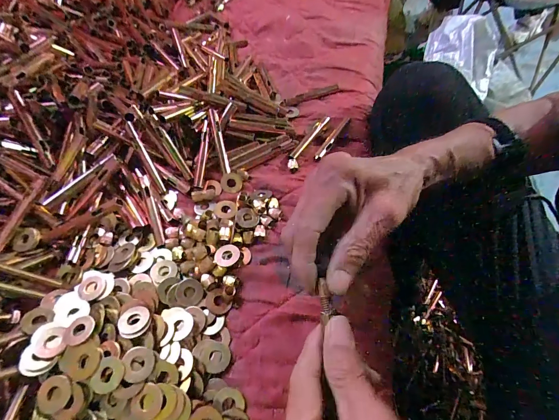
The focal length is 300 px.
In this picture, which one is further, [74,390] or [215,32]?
[215,32]

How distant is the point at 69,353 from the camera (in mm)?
238

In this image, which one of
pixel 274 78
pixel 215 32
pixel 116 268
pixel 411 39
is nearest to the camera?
pixel 116 268

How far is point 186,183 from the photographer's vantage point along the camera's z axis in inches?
13.78

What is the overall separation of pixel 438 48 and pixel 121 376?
0.86 m

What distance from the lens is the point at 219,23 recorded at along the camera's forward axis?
54.7cm

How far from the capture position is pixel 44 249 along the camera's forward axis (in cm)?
30.8

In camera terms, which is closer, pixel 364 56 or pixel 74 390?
pixel 74 390

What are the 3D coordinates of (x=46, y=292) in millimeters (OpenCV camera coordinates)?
(-219, 77, 286)

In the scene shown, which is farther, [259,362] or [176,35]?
[176,35]

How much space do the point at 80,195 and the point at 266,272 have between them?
0.22 m

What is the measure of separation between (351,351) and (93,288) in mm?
232

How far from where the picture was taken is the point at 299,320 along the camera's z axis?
27.3 cm

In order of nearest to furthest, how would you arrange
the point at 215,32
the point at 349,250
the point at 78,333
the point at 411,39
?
the point at 349,250, the point at 78,333, the point at 215,32, the point at 411,39

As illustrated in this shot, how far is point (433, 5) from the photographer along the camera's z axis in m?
1.28

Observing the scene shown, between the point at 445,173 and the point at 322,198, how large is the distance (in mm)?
134

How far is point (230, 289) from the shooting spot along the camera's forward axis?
27.9 centimetres

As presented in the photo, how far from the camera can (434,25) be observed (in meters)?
1.37

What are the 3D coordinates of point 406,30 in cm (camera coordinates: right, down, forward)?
(62.1, -87.3, 148.9)

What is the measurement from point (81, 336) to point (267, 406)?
0.16 meters

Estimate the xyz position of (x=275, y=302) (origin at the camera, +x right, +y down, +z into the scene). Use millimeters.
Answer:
(-4, 85, 281)

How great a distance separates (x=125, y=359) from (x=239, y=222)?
0.15 m

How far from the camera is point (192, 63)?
472mm
